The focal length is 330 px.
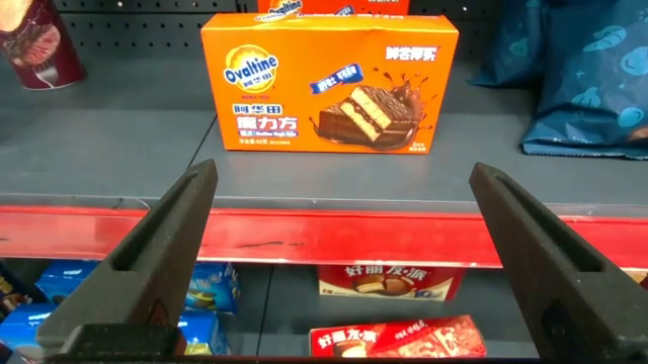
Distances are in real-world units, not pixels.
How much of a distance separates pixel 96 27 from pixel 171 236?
51.1 centimetres

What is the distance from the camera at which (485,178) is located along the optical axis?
11.4cm

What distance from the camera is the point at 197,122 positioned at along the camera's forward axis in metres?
0.32

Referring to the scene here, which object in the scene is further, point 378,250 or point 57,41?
point 57,41

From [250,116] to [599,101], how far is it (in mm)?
265

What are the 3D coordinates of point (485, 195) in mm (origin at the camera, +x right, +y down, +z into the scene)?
(56, 5, 114)

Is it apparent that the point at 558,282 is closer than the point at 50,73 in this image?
Yes

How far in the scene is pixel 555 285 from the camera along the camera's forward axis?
78 millimetres

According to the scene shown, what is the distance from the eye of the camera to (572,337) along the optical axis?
0.07 metres

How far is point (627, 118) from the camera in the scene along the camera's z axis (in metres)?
0.24

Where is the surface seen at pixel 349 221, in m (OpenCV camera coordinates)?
(0.018, 0.029, 0.230)

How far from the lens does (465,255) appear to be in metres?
0.23

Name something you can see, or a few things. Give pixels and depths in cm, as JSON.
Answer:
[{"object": "orange box", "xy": [329, 82], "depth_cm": 24.0}]

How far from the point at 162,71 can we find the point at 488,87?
0.40m

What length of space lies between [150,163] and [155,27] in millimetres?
284

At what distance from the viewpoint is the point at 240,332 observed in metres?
0.57

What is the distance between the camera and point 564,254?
83 millimetres

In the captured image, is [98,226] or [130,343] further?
[98,226]
